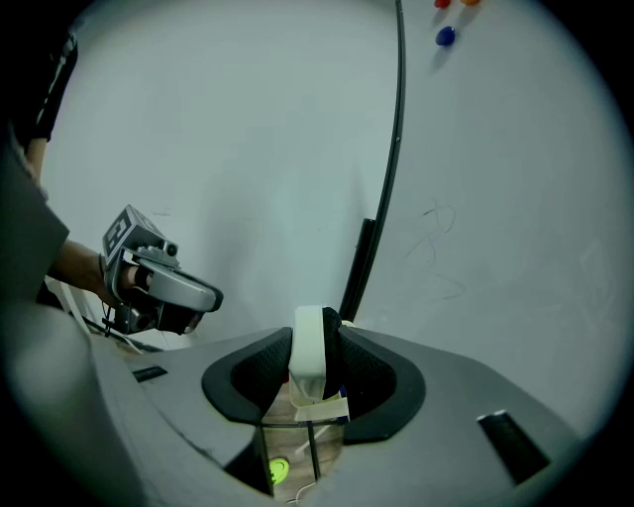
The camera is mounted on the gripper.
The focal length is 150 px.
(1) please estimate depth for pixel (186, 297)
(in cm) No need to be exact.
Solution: 12cm
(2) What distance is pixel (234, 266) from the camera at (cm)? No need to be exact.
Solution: 62cm
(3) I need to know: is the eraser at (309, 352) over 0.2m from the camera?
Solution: no
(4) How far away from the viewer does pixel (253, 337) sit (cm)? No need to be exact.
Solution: 8cm
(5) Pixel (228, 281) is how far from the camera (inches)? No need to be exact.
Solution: 25in
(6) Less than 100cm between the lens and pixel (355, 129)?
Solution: yes
